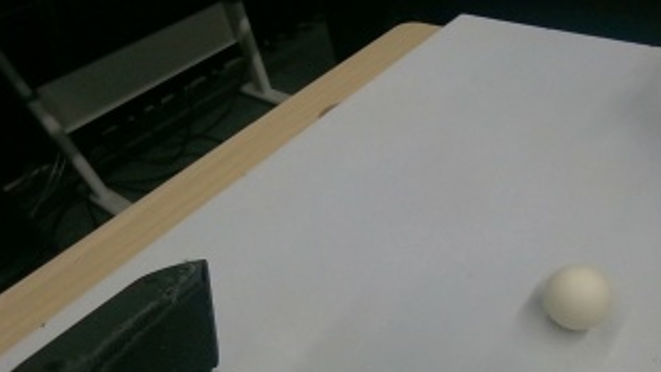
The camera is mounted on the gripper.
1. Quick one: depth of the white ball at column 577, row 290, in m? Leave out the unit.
0.270
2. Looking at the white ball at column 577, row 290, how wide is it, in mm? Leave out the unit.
38
